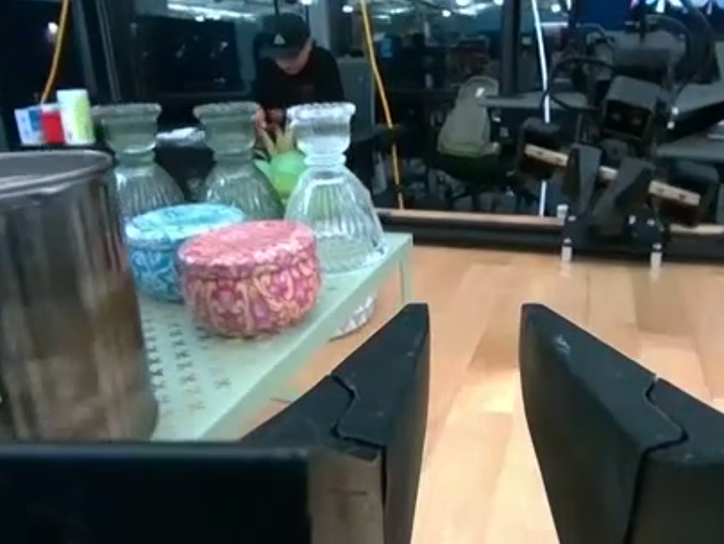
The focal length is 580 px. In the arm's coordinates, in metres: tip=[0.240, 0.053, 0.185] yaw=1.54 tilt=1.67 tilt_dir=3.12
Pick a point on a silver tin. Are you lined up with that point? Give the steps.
Silver tin: at (2, 294)
Spot straight below the gripper: below the image
Error right in the image ≈ -0.115 m
Error up in the image ≈ 0.033 m
Image right, in the arm's axes = (cos(yaw), sin(yaw)) = (cos(1.54), sin(1.54)) = (0.031, 1.000)
Image up, in the arm's axes = (-sin(yaw), cos(yaw)) = (-1.000, 0.031)
Move = error right * image right + error up * image up = -0.115 * (0.031, 1.000) + 0.033 * (-1.000, 0.031) = (-0.037, -0.114) m
New position = tip + move = (0.240, 0.053) + (-0.037, -0.114) = (0.203, -0.061) m
Length of the move = sqrt((-0.037)^2 + (-0.114)^2) = 0.120 m
Lined up (within 0.02 m)? 0.120 >= 0.02, so no
